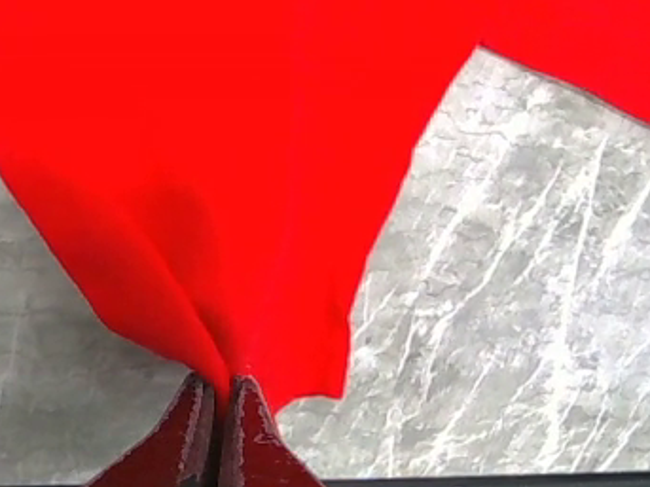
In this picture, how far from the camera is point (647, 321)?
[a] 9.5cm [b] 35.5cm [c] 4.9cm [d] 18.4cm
[b] 35.5cm
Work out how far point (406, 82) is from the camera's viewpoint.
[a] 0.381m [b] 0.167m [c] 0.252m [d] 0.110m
[c] 0.252m
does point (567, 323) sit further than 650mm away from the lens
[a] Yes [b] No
[b] No
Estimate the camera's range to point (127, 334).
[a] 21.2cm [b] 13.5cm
[a] 21.2cm
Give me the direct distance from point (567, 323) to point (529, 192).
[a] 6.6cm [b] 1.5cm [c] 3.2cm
[a] 6.6cm
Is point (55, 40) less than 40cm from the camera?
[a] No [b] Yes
[b] Yes
